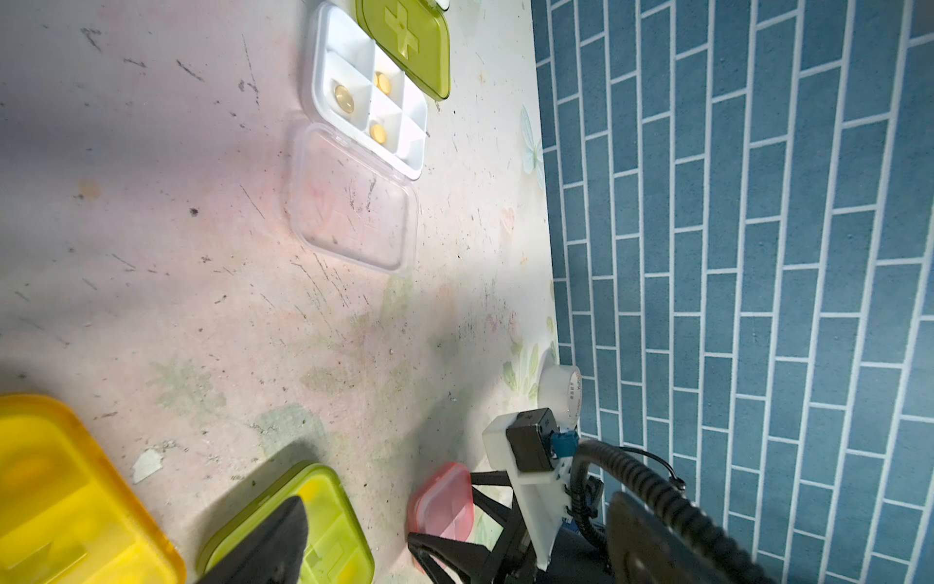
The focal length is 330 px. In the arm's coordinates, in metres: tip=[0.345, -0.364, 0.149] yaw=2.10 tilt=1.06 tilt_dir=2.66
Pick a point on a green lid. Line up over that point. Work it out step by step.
Green lid: at (406, 25)
Where the gripper would land: (243, 421)
Gap right in the picture ≈ 0.107 m
Gap up in the picture ≈ 0.261 m
Picture right, in the arm's axes = (cos(yaw), sin(yaw)) = (cos(2.10), sin(2.10)) = (-0.505, 0.863)
Picture up, in the arm's axes = (-sin(yaw), cos(yaw)) = (-0.863, -0.505)
Move = gap right × picture right + gap up × picture up = 0.107 × (-0.505, 0.863) + 0.261 × (-0.863, -0.505) = (-0.279, -0.039) m
Goal = tip + move = (0.345, -0.364) + (-0.279, -0.039) = (0.066, -0.403) m
Length of the move = √((-0.279)² + (-0.039)²) = 0.282 m
Already lined up (within 0.02 m)? 0.282 ≥ 0.02, so no
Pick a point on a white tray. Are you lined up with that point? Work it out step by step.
White tray: at (345, 59)
Where the gripper would land: (243, 421)
Gap right in the picture ≈ 0.059 m
Gap up in the picture ≈ 0.209 m
Picture right, in the arm's axes = (cos(yaw), sin(yaw)) = (cos(2.10), sin(2.10)) = (-0.505, 0.863)
Picture up, in the arm's axes = (-sin(yaw), cos(yaw)) = (-0.863, -0.505)
Move = gap right × picture right + gap up × picture up = 0.059 × (-0.505, 0.863) + 0.209 × (-0.863, -0.505) = (-0.210, -0.055) m
Goal = tip + move = (0.345, -0.364) + (-0.210, -0.055) = (0.135, -0.419) m
Length of the move = √((-0.210)² + (-0.055)²) = 0.217 m
Lined up (within 0.02 m)? 0.217 ≥ 0.02, so no
